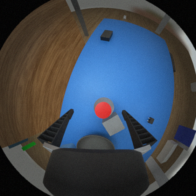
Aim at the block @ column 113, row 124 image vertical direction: Down
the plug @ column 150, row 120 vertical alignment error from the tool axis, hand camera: 12 centimeters down
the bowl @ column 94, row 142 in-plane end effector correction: 1 centimeter left / 24 centimeters down
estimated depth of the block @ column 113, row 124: 21 centimeters
